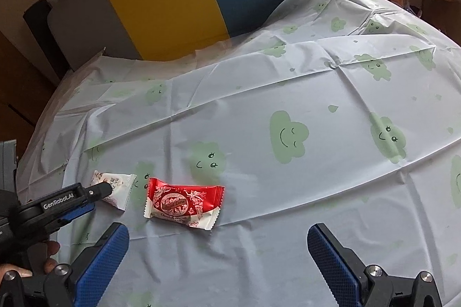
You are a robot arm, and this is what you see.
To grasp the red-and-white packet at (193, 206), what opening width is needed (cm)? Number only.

4.1

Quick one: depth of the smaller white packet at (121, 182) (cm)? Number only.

26.8

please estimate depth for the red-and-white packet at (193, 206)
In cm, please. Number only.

21.7

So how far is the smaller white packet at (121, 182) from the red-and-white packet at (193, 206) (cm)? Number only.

11.8

